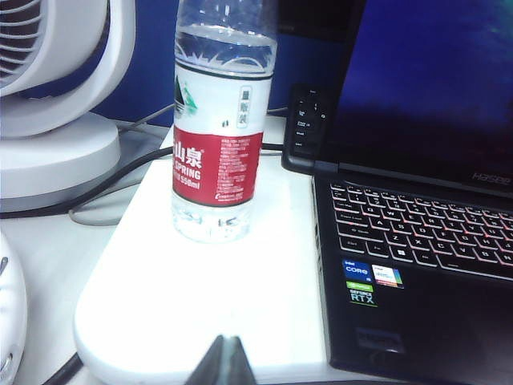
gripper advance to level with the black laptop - 0.279 m.
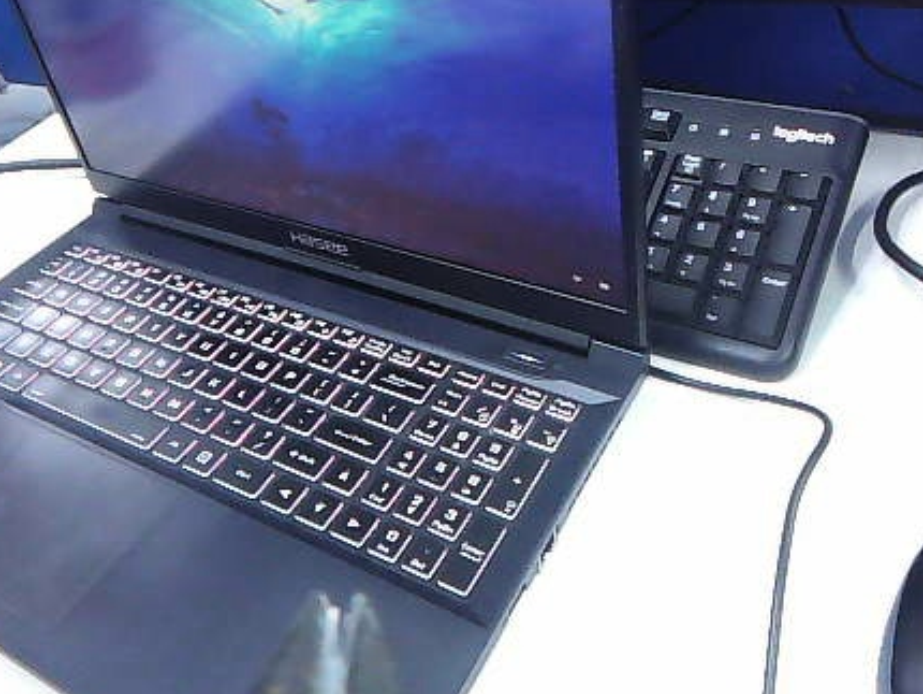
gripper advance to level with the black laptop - 0.248 m.
